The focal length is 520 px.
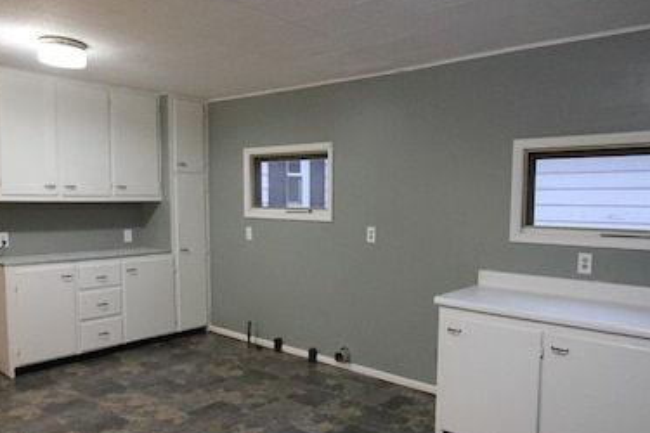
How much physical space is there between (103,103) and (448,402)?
3.83m

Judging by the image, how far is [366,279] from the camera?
4.10 m

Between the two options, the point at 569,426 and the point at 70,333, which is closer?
the point at 569,426

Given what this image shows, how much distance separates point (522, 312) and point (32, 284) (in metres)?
3.68

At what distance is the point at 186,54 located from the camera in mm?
3577

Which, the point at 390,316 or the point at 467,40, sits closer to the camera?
the point at 467,40

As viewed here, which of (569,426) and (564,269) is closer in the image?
(569,426)

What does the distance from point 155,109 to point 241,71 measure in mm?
1448

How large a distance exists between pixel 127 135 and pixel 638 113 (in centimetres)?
411

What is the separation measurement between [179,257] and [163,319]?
0.62 meters

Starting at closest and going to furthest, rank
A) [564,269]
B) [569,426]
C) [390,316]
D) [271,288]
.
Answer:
[569,426]
[564,269]
[390,316]
[271,288]

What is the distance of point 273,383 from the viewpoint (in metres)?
3.94

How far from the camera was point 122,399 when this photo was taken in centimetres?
365

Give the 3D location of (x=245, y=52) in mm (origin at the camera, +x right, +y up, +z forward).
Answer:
(-517, 1066, 3507)

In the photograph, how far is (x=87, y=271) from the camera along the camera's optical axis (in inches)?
177

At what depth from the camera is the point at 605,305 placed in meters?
2.74

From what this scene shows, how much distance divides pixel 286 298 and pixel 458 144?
2.13 m

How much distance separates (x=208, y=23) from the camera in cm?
292

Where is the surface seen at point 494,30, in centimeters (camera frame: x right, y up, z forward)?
(95, 103, 291)

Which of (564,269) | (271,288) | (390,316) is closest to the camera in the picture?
(564,269)

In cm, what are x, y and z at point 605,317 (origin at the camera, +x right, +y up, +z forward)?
(138, -50, 246)

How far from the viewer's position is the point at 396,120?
388 centimetres

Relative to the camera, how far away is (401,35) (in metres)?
3.06
